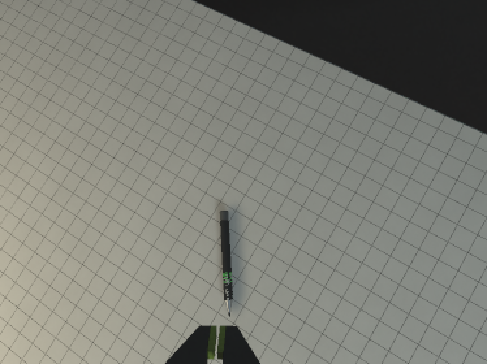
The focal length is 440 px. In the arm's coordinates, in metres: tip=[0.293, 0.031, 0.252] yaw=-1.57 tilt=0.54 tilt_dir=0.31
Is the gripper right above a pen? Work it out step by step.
Pen: at (225, 259)
Spot straight below the gripper: (284, 299)
Error right in the image ≈ -0.054 m
Error up in the image ≈ 0.036 m
Image right, in the arm's axes = (cos(yaw), sin(yaw)) = (cos(-1.57), sin(-1.57)) = (0.001, -1.000)
Image up, in the arm's axes = (-sin(yaw), cos(yaw)) = (1.000, 0.001)
Move = error right * image right + error up * image up = -0.054 * (0.001, -1.000) + 0.036 * (1.000, 0.001) = (0.036, 0.054) m
New position = tip + move = (0.293, 0.031) + (0.036, 0.054) = (0.329, 0.085) m
Distance to move = sqrt(0.036^2 + 0.054^2) = 0.065 m
Lined up (within 0.02 m)? 0.065 >= 0.02, so no
